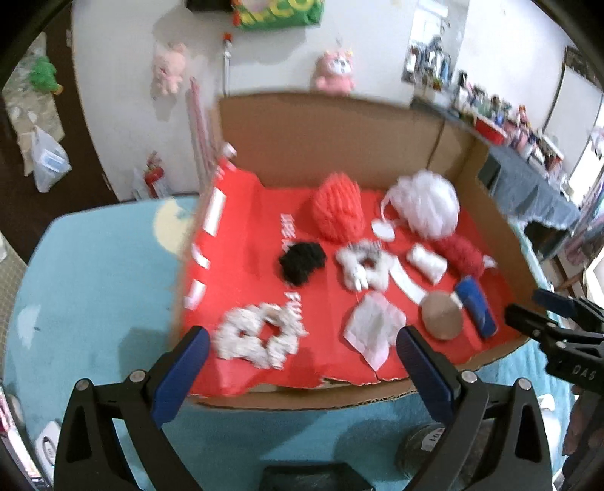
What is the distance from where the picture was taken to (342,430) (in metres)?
0.149

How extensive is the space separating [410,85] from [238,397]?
131.2 centimetres

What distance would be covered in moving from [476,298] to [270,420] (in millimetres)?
245

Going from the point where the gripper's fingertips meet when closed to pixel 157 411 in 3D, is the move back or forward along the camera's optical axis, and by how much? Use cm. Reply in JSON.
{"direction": "back", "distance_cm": 7.7}

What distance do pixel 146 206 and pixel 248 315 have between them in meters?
0.256

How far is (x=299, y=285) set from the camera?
0.215m

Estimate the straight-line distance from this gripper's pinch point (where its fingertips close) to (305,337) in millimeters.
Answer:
68

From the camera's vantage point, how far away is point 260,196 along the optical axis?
28.3cm

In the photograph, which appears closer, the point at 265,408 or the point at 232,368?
the point at 265,408

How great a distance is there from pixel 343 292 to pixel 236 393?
133 mm

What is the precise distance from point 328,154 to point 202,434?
0.323m

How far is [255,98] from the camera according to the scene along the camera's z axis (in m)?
0.199

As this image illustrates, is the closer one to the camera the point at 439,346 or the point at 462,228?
the point at 439,346

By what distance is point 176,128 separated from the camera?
36.71 inches

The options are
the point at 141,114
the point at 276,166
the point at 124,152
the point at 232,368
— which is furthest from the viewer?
the point at 124,152

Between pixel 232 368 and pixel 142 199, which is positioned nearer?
pixel 232 368

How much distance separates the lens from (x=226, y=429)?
0.142m

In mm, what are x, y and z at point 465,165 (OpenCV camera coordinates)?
(249, -147, 267)

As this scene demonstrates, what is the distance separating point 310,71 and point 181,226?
0.982m

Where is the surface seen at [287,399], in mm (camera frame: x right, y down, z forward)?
(-11, 95, 140)

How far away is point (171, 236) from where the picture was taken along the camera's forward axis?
250 millimetres

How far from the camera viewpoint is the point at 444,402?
2.28 inches

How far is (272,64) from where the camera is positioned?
0.738m

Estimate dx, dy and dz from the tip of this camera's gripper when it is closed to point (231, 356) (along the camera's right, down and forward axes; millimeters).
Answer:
(-48, 29, 13)

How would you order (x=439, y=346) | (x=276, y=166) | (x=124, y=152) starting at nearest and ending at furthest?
(x=439, y=346)
(x=276, y=166)
(x=124, y=152)

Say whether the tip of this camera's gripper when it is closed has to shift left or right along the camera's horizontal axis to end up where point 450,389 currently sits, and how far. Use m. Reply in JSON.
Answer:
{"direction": "right", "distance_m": 0.051}

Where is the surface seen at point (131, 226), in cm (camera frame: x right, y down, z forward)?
(-24.0, -5.1, 25.7)
